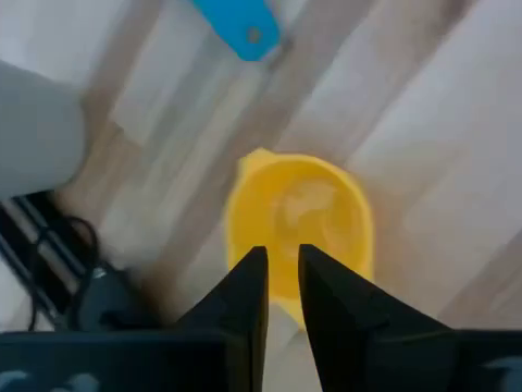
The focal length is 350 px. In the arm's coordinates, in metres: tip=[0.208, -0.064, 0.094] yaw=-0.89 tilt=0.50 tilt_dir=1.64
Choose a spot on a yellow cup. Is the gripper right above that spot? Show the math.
Yellow cup: pixel (302, 222)
Where the gripper would land: (343, 220)
Error right in the picture ≈ -0.025 m
Error up in the picture ≈ -0.003 m
Picture right, in the arm's axes = (cos(yaw), sin(yaw)) = (cos(-0.89), sin(-0.89)) = (0.629, -0.777)
Picture up, in the arm's axes = (-sin(yaw), cos(yaw)) = (0.777, 0.629)
Move = error right × picture right + error up × picture up = -0.025 × (0.629, -0.777) + (-0.003) × (0.777, 0.629) = (-0.018, 0.018) m
Target = tip + move = (0.208, -0.064) + (-0.018, 0.018) = (0.190, -0.046) m
Length of the move = √((-0.018)² + 0.018²) = 0.025 m
Lined up (within 0.02 m)? 0.025 ≥ 0.02, so no
